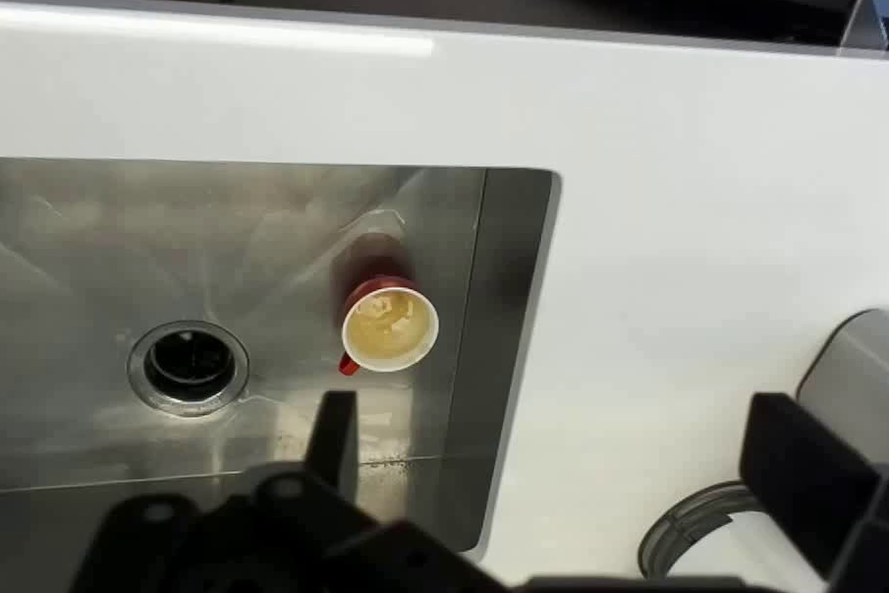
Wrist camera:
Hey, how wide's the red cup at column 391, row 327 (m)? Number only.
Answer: 0.092
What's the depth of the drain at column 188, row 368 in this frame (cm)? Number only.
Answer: 72.8
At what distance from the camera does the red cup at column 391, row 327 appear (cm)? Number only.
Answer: 71.6
